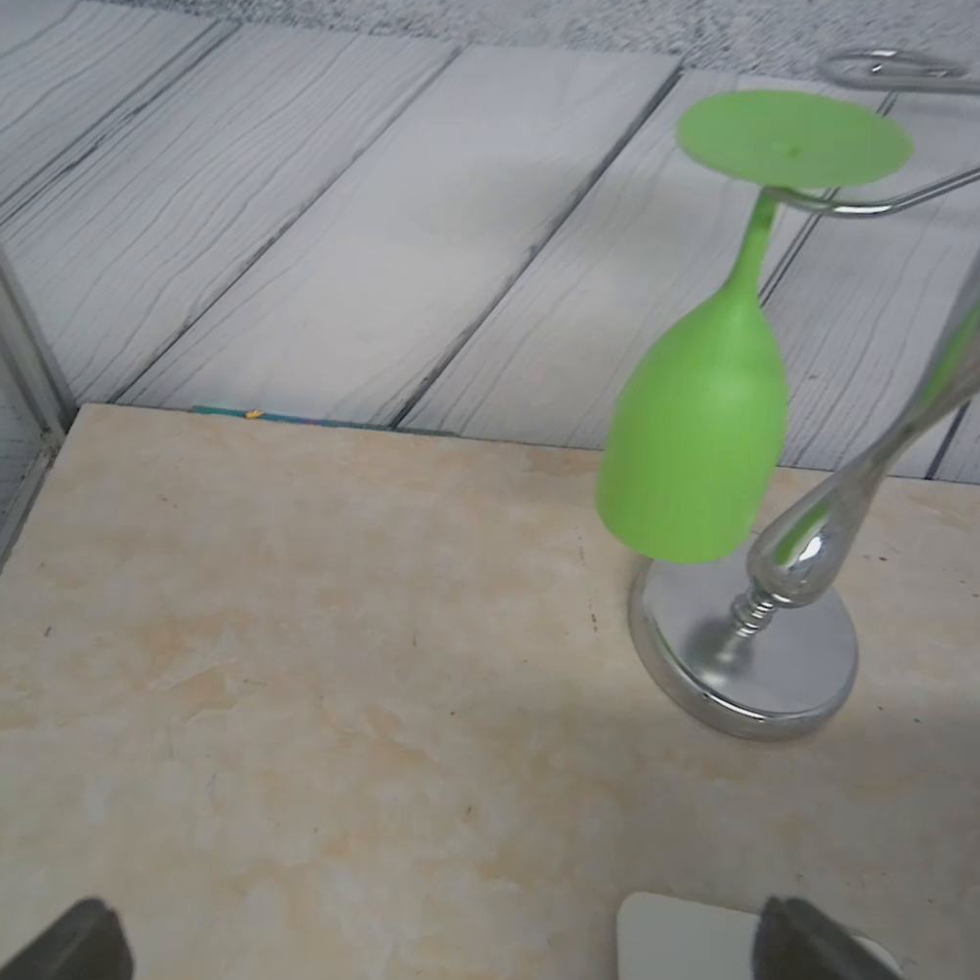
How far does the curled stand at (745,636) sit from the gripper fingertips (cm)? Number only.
38.9
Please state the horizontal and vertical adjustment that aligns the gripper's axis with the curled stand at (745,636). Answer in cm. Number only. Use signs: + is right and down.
(21.1, 14.8)
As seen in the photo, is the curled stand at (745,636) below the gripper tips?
no
